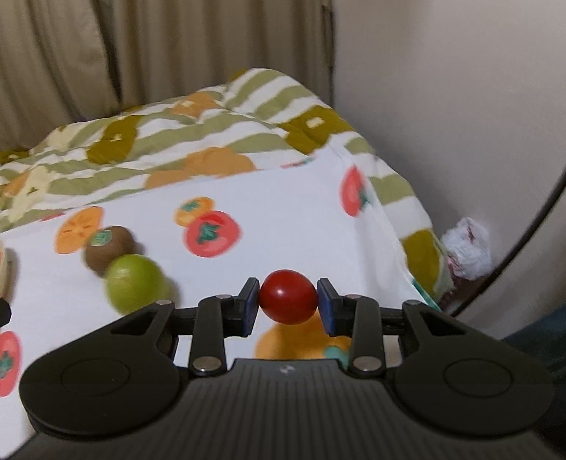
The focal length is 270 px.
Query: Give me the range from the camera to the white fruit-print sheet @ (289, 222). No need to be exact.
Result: 0.28 m.
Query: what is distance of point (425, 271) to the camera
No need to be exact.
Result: 0.46 m.
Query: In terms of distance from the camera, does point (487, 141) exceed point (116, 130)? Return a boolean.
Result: False
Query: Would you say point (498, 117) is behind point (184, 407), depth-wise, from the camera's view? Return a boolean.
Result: True
